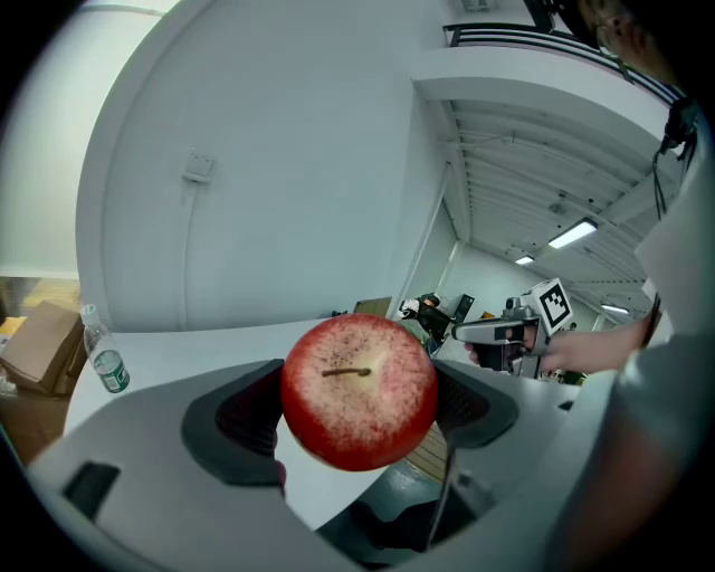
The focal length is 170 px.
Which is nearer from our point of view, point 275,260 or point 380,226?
point 275,260

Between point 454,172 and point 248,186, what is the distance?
91.71 inches

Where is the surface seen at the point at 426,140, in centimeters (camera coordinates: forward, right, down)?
(108.9, 56.9, -119.5)

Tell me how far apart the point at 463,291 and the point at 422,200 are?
4627 millimetres

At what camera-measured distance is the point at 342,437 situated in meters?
0.06

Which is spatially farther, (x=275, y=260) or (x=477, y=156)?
(x=477, y=156)

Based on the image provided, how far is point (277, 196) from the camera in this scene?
1.760 feet

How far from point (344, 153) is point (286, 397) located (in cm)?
87.4

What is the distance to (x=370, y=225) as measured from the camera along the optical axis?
3.341 ft

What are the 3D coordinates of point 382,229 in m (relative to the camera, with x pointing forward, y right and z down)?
(1.147, 0.177, -0.384)

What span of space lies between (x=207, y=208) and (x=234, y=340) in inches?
16.41

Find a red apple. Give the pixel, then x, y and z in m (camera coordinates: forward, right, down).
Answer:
(358, 390), at (0.067, 0.000, 0.047)

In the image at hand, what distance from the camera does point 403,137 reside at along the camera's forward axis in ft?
2.92

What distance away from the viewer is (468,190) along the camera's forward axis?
2.37 metres

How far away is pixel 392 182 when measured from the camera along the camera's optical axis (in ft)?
3.32

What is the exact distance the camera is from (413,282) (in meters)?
2.92

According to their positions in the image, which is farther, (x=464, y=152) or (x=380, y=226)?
(x=464, y=152)

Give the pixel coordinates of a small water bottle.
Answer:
[106,363]

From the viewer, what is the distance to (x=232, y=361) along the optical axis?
38.5 centimetres
